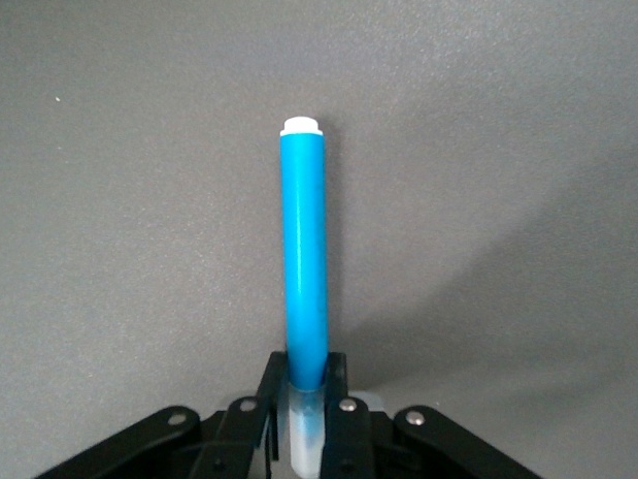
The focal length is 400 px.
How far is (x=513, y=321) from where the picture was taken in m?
0.154

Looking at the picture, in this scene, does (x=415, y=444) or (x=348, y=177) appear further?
(x=348, y=177)

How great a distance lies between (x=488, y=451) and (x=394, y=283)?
2.85 inches

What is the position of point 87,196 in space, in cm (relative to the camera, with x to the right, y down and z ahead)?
(-9.7, -1.8, 16.8)

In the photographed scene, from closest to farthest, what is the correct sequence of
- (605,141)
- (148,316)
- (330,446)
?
1. (330,446)
2. (605,141)
3. (148,316)

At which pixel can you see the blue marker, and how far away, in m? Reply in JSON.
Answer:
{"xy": [303, 260], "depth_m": 0.144}

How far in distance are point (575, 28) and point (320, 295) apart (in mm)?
134

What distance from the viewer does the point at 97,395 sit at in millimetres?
175

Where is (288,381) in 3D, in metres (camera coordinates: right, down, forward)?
(-0.012, 0.055, 0.153)

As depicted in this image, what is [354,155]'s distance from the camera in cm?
15.5

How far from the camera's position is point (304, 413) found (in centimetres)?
15.2

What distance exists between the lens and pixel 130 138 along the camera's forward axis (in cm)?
16.4

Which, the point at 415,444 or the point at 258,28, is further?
the point at 258,28

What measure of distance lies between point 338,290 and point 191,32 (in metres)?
0.117

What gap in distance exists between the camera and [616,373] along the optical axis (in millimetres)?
151

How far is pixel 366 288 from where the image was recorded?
0.159 meters

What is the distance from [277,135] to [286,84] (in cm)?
2.0

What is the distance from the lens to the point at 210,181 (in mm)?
162
